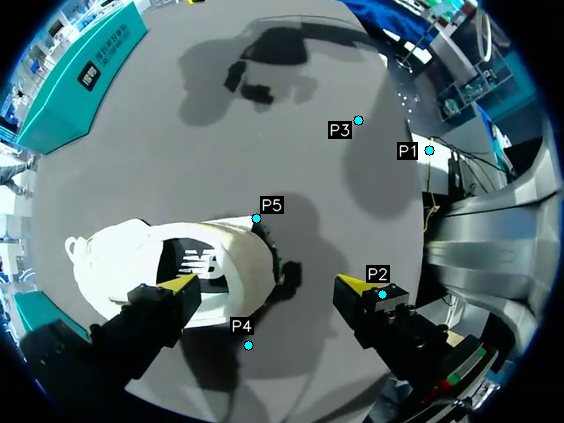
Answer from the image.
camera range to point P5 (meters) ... 0.212
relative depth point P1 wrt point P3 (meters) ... 0.260
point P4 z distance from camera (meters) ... 0.194
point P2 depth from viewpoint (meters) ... 0.066
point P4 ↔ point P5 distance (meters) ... 0.168
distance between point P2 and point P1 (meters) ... 0.734
